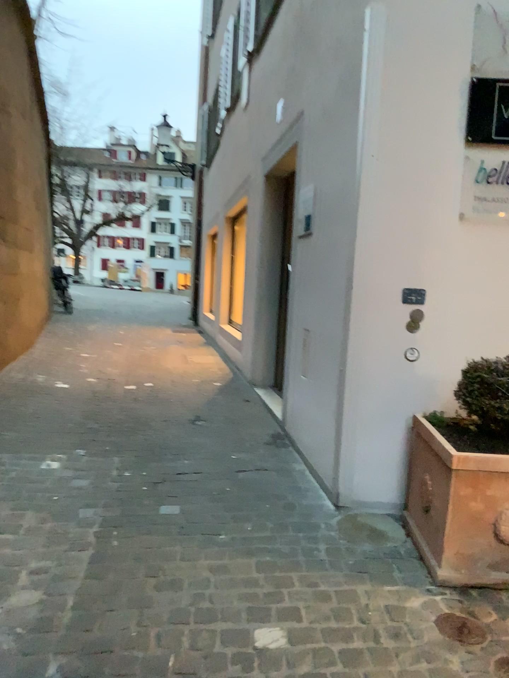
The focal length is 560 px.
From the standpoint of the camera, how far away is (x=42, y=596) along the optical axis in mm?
2082

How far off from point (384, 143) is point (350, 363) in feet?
3.57

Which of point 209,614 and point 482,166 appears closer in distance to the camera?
point 209,614

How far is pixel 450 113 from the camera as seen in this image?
2701 millimetres

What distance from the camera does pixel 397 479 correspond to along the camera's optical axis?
9.35 feet

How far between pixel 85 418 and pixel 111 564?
2134 millimetres

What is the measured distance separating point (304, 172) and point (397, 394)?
1.82 m

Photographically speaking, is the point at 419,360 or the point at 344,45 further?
the point at 344,45

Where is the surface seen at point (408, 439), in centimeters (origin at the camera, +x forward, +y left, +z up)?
(278, -77, -54)

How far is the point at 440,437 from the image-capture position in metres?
2.37

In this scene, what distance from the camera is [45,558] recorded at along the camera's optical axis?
233 cm

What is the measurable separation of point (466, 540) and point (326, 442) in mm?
853

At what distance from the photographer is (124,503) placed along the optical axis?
9.43ft

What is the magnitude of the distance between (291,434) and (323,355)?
1120 millimetres

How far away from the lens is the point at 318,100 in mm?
3789

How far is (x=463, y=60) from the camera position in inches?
105

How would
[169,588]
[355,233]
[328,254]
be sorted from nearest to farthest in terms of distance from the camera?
1. [169,588]
2. [355,233]
3. [328,254]

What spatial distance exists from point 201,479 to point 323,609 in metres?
1.30

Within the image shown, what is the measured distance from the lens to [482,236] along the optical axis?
9.03 ft

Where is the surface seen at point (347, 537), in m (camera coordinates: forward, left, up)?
(2.59, -0.43, -0.95)

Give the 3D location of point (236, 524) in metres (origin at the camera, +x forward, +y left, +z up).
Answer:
(2.68, 0.08, -0.92)

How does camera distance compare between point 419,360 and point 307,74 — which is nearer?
point 419,360

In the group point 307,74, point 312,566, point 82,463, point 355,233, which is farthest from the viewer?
point 307,74
